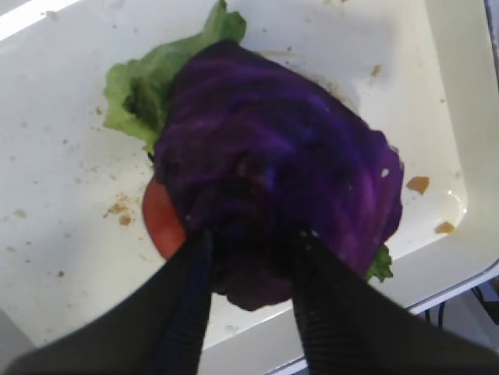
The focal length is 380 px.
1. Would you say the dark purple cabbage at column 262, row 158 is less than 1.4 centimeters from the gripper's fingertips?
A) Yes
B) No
B) No
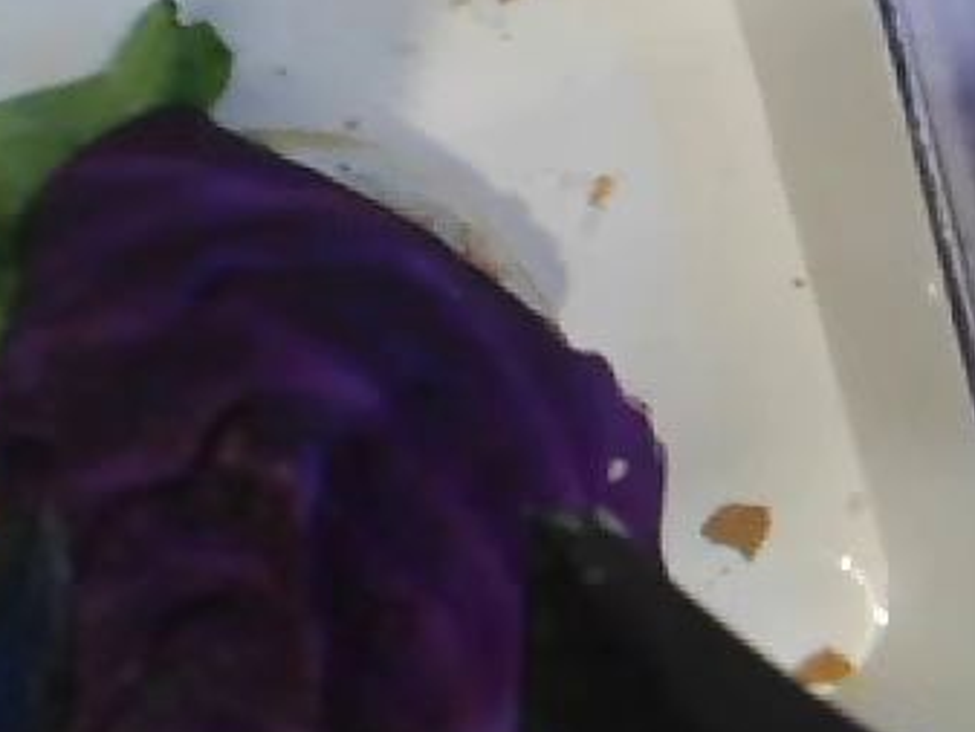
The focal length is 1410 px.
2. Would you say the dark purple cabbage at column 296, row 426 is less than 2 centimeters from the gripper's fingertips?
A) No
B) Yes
A) No
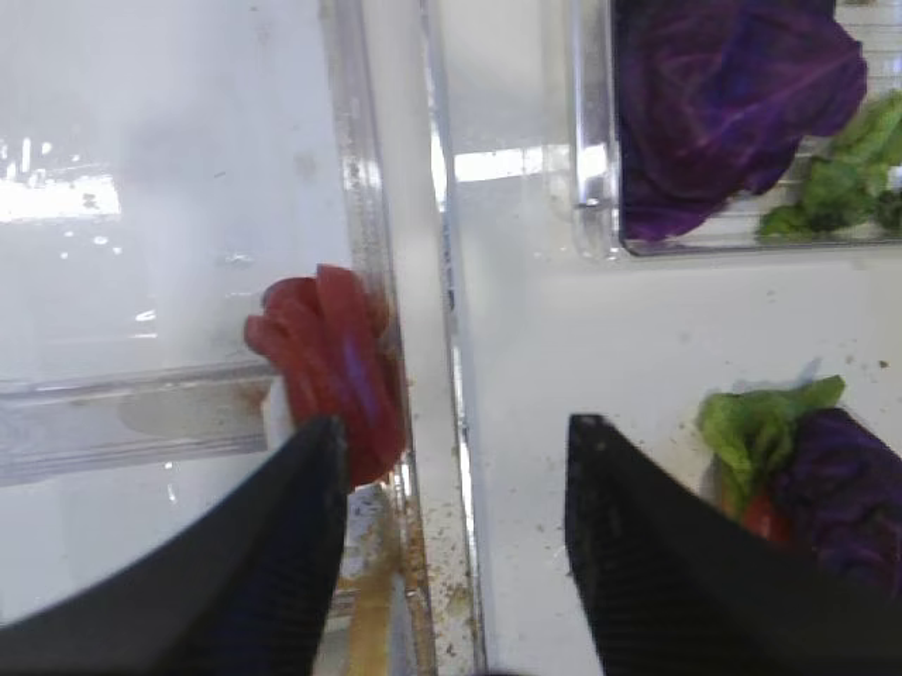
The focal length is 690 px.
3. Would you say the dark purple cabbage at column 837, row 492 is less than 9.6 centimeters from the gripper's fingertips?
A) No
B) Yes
A) No
